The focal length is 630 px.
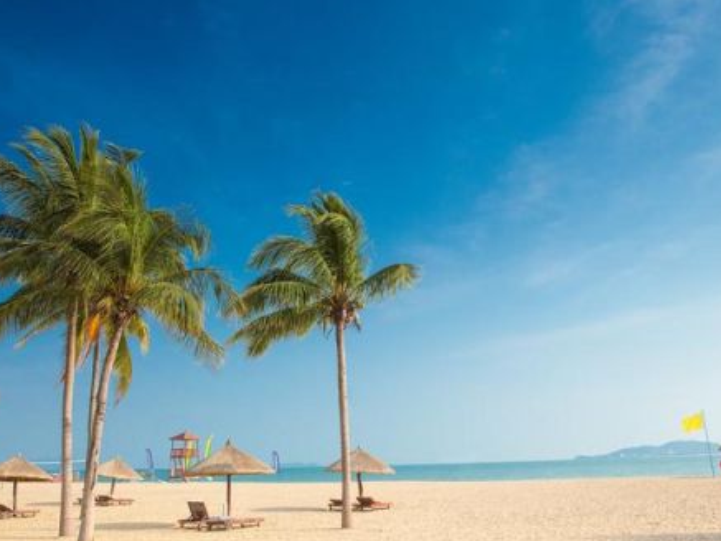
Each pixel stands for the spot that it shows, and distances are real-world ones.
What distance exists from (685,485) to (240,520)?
19.5 m

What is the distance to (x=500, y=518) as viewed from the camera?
1649cm

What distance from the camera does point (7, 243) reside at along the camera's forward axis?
1377 cm

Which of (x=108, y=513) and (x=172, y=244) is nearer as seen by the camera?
(x=172, y=244)

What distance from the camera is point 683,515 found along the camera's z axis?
15.3 metres

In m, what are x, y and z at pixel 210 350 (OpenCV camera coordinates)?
(-3.43, 1.83, 14.46)

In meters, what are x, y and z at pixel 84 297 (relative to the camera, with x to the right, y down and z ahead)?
(-5.80, 0.58, 13.38)

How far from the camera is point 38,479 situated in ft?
64.1

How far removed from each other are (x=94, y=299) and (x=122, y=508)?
13352 millimetres

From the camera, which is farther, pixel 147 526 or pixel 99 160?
pixel 147 526

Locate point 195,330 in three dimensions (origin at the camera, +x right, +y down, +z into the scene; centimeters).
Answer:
(-356, 131, 1368)

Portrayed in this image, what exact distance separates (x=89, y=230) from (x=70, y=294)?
8.76 ft

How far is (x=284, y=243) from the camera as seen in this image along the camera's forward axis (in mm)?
15481

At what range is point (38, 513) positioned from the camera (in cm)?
2143

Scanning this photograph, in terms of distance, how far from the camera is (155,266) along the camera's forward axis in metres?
13.1

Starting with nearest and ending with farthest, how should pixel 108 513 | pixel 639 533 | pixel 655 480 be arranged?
pixel 639 533 → pixel 108 513 → pixel 655 480

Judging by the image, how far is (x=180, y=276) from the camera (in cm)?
1335

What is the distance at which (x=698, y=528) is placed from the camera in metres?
12.8

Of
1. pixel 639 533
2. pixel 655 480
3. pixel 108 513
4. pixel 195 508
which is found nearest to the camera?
pixel 639 533

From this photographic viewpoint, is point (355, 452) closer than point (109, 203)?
No

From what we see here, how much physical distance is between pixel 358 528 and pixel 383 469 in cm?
640

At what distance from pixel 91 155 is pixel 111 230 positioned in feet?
9.81

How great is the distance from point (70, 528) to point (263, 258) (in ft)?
24.4
